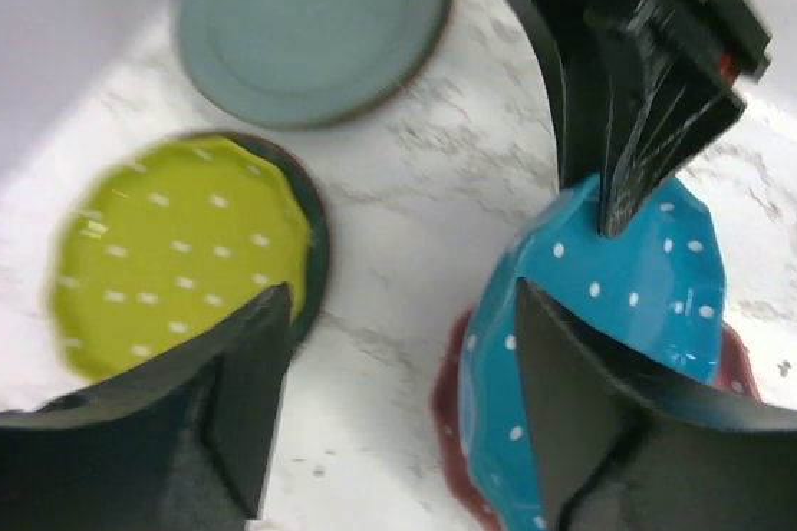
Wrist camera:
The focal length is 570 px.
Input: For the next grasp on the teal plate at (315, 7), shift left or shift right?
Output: Left
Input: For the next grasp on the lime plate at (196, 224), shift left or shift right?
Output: Left
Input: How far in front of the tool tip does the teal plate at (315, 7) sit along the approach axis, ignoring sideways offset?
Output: 34.6 centimeters
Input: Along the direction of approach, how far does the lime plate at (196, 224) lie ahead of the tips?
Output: 18.7 centimeters
